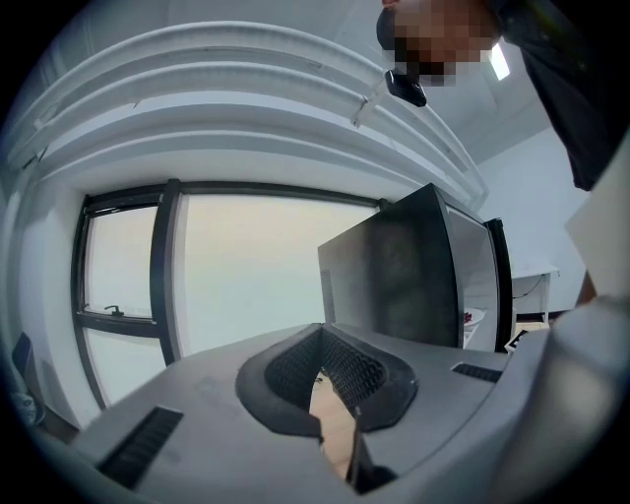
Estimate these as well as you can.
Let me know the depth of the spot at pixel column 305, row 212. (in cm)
About 104.4 centimeters from the camera.
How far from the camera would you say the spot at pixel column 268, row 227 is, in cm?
It's 92.2 centimeters away.
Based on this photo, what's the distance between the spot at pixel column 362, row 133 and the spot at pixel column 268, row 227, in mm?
roughly 896 millimeters
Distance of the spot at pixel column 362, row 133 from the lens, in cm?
81.8 centimeters.
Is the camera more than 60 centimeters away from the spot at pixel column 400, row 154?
yep
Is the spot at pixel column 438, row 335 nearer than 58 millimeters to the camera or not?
nope
